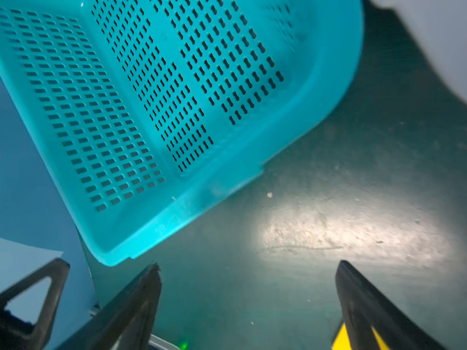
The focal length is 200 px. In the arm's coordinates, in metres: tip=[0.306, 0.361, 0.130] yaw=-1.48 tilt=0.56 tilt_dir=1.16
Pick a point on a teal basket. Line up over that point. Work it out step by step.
Teal basket: at (161, 94)
Where the gripper would land: (296, 197)
Gap right in the picture ≈ -0.162 m
Gap up in the picture ≈ 0.098 m
Picture right, in the arm's axes = (cos(yaw), sin(yaw)) = (cos(-1.48), sin(-1.48)) = (0.091, -0.996)
Picture up, in the arm's axes = (-sin(yaw), cos(yaw)) = (0.996, 0.091)
Move = gap right × picture right + gap up × picture up = -0.162 × (0.091, -0.996) + 0.098 × (0.996, 0.091) = (0.083, 0.170) m
New position = tip + move = (0.306, 0.361) + (0.083, 0.170) = (0.389, 0.531) m
Length of the move = √(0.083² + 0.170²) = 0.189 m
Lined up before moving (within 0.02 m)? 0.189 ≥ 0.02, so no
